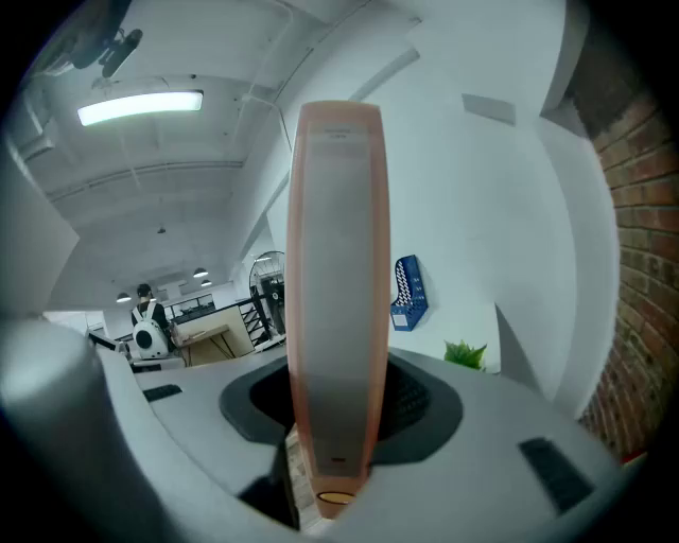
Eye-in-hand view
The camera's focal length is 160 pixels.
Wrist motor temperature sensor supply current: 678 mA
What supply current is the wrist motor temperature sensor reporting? 678 mA
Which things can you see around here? Gripper, tall pale object, blue holder, green leaves, fan, person, table, lights, brick wall
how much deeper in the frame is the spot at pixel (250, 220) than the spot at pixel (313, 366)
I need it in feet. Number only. 8.0
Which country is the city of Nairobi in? Nairobi is in Kenya.
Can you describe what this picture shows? A fisheye view from a gripper shows a tall, pale object with an orange-pink edge held upright in front of a white wall, with a brick wall on the right and a person wearing a white backpack in the background.
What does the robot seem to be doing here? It seems to be gripping a tall, flat object with an orange-pink edge.
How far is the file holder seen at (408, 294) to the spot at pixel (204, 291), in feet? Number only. 26.8
